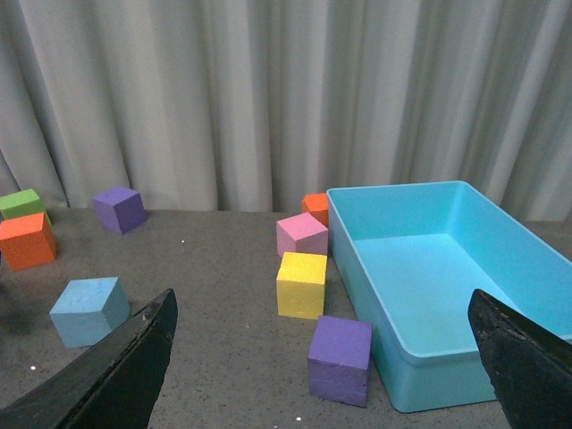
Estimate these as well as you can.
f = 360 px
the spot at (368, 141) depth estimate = 689 mm
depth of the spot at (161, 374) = 89 mm
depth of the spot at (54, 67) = 570 mm
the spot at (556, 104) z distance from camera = 617 mm
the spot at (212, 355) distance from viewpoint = 418 mm
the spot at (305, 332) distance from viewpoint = 445 mm
